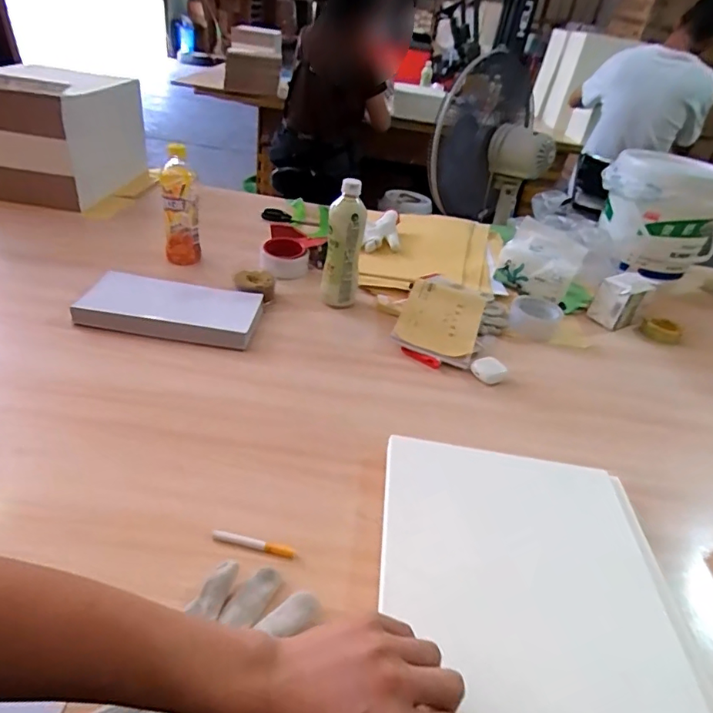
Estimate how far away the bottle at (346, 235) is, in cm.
87.9
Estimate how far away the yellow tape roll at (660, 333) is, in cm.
96.4
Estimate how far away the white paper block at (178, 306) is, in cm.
81.5
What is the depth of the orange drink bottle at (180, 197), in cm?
94.3
